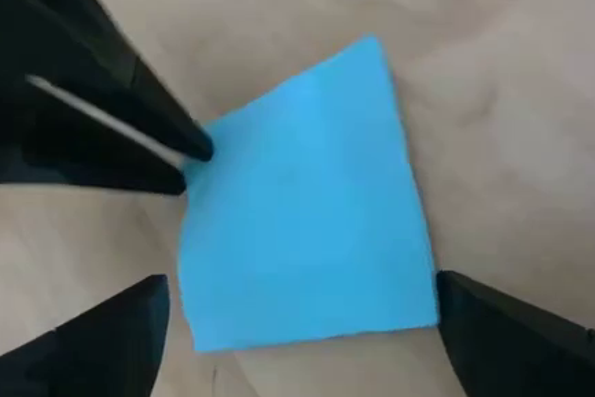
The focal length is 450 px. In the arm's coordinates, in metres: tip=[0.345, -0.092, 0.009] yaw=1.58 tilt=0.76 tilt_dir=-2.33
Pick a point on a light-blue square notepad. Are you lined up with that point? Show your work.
Light-blue square notepad: pixel (305, 254)
Going straight down, the gripper lands at: (316, 290)
Offset right in the picture ≈ -0.002 m
Offset up in the picture ≈ 0.009 m
Picture right, in the arm's axes = (cos(yaw), sin(yaw)) = (cos(1.58), sin(1.58)) = (-0.009, 1.000)
Picture up, in the arm's axes = (-sin(yaw), cos(yaw)) = (-1.000, -0.009)
Move = offset right * picture right + offset up * picture up = -0.002 * (-0.009, 1.000) + 0.009 * (-1.000, -0.009) = (-0.009, -0.002) m
Goal = tip + move = (0.345, -0.092) + (-0.009, -0.002) = (0.336, -0.094) m
Distance to move = sqrt((-0.009)^2 + (-0.002)^2) = 0.009 m
Lined up (within 0.02 m)? 0.009 < 0.02, so yes
